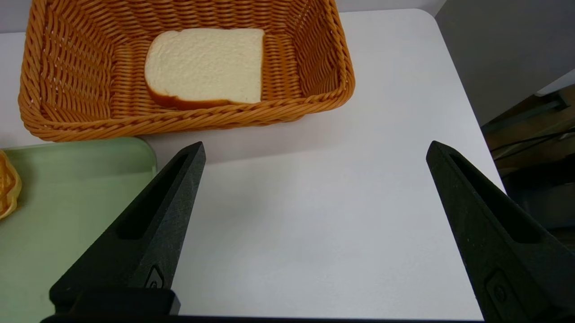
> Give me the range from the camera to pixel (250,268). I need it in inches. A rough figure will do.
I'd estimate 12 inches.
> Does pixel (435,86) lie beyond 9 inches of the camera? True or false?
true
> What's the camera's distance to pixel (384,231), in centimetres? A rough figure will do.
I'd say 32 centimetres.
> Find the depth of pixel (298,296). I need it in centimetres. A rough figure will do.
Approximately 29 centimetres.
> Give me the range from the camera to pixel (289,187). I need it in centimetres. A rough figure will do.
Approximately 33 centimetres.
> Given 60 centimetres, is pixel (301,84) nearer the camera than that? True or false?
true
